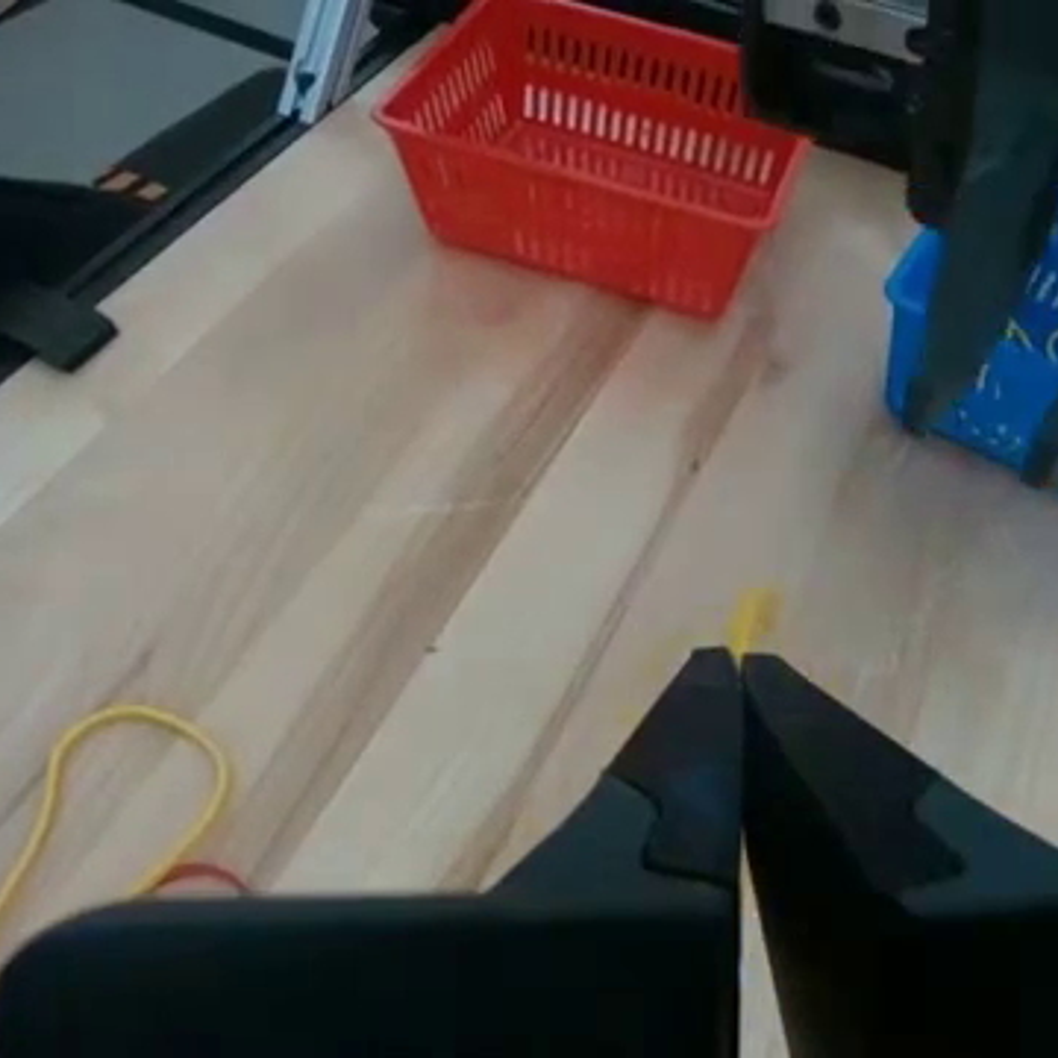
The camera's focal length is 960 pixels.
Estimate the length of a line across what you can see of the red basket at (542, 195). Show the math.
Real size ≈ 16.8 cm
Opposite edges: (397, 87), (783, 200)
Apparent size = √((783 − 397)² + (200 − 87)²) = 402 px
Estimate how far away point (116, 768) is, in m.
0.26
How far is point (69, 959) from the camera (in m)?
0.04
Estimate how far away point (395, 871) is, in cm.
24.7
